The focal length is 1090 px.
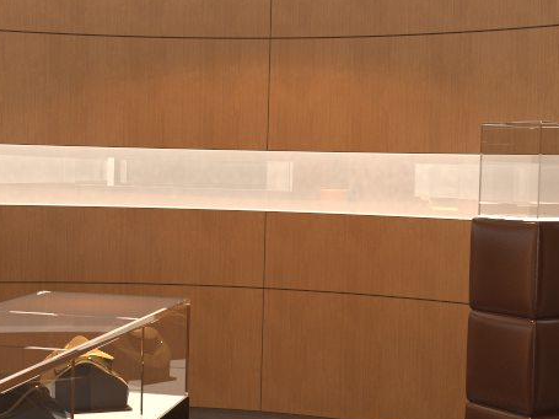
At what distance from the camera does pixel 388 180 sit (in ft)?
23.0

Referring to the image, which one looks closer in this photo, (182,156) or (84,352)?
(84,352)

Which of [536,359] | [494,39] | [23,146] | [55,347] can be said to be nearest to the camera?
[55,347]

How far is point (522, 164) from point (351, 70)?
5.98ft

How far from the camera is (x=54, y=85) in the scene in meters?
7.20

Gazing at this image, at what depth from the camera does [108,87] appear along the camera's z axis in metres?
7.27

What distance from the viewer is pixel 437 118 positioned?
6.85 m

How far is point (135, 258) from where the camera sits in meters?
7.34

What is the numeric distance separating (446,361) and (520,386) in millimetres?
1318

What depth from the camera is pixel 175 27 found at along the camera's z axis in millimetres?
7295

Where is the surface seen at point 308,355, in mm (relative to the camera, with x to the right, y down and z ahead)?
(193, 969, 7238)

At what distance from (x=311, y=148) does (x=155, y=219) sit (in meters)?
1.16

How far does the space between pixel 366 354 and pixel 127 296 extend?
3227 millimetres

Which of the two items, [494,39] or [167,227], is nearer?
[494,39]

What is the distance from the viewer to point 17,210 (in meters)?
7.17

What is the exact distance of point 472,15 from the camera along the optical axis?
22.0 feet

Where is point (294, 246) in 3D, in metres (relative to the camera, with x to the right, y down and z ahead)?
(0.10, 0.24, 7.24)

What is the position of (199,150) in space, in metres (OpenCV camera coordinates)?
(-0.54, -0.40, 7.32)

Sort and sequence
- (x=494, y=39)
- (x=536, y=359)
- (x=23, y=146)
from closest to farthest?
(x=536, y=359)
(x=494, y=39)
(x=23, y=146)

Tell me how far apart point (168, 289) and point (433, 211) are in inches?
72.8

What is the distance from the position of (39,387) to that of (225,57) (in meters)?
4.85

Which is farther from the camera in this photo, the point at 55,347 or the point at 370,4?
the point at 370,4

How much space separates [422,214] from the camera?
22.7 feet
